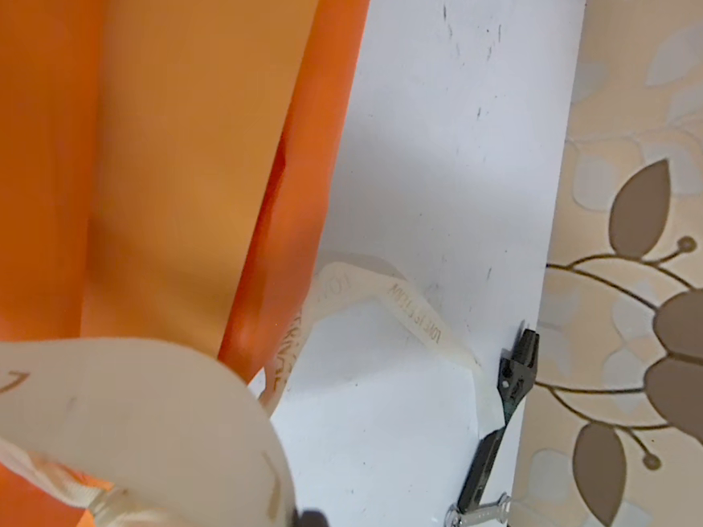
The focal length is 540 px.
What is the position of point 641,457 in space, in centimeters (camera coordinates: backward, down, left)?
(-66.3, 20.4, -32.3)

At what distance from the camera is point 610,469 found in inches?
26.79

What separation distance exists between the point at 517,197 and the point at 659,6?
1.011 feet

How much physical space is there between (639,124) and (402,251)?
1.441 ft

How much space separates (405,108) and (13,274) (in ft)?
0.885

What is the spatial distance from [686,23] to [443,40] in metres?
0.413

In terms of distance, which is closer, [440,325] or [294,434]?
[294,434]

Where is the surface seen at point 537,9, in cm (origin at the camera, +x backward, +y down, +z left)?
(-51.3, -22.3, -16.8)

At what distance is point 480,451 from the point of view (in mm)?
549

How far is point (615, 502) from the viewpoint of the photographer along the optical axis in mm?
676

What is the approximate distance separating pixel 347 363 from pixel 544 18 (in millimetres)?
390

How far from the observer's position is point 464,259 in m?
0.462

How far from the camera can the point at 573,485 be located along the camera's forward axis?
0.702 metres

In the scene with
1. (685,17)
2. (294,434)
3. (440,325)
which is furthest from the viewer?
(685,17)

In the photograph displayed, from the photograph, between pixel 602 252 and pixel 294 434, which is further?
pixel 602 252

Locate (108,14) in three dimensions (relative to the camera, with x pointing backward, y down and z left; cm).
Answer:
(-12.4, -5.8, 6.0)

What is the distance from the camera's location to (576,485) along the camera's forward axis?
27.52 inches

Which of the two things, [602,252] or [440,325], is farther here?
[602,252]

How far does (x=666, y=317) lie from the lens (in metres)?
0.649

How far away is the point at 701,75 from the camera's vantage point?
62.9 centimetres

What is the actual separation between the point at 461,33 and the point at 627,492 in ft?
1.765

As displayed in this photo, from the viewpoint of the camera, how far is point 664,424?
650 millimetres

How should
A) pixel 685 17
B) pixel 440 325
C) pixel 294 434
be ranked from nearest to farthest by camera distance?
pixel 294 434 → pixel 440 325 → pixel 685 17
